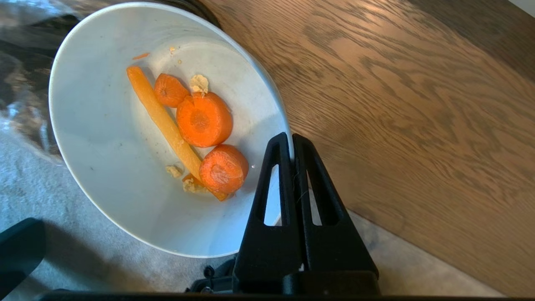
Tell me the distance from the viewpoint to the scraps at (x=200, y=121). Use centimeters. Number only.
15.1
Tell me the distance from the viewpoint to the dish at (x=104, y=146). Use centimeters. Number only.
15.4
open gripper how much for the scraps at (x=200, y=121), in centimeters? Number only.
3.2
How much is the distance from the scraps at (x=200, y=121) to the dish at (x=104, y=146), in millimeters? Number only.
59
